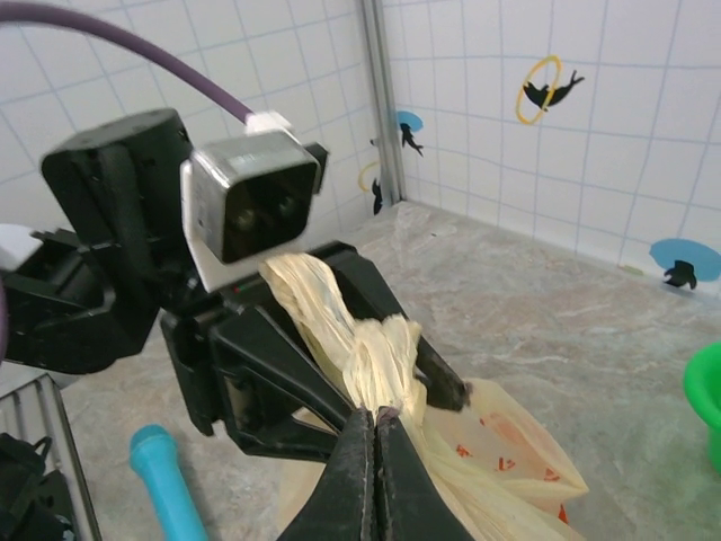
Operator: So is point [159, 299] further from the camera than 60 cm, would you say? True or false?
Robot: false
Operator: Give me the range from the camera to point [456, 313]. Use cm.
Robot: 63.4 cm.
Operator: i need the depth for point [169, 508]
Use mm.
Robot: Estimated at 418 mm.
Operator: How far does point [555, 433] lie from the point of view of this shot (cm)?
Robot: Close to 45.5 cm.
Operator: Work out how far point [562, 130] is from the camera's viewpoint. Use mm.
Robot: I'd estimate 653 mm.
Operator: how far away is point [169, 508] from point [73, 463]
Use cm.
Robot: Close to 19.4 cm.
